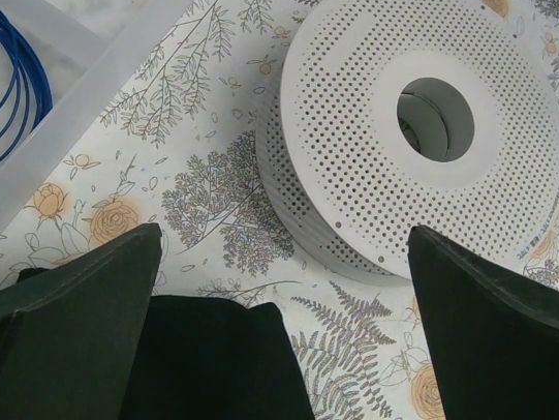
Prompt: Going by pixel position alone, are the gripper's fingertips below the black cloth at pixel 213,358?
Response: Nope.

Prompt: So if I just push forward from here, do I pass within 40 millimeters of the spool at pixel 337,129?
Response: Nope.

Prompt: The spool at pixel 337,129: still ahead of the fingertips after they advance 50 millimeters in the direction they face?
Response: Yep.

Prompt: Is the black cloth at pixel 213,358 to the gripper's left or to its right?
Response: Left.

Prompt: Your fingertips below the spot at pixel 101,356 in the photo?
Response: Nope.

